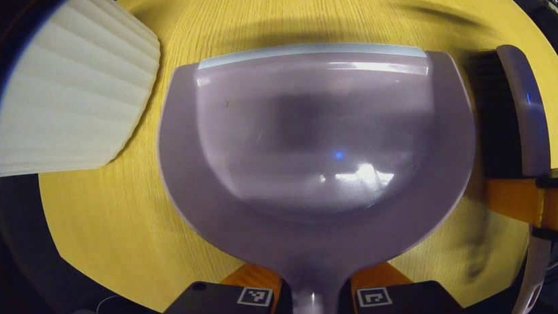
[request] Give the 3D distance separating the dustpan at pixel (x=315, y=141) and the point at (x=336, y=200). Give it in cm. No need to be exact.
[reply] ~5 centimetres
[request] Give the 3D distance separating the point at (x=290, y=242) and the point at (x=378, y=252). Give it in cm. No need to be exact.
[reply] ~5 centimetres
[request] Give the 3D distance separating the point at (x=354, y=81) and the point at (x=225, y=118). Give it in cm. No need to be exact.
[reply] ~10 centimetres
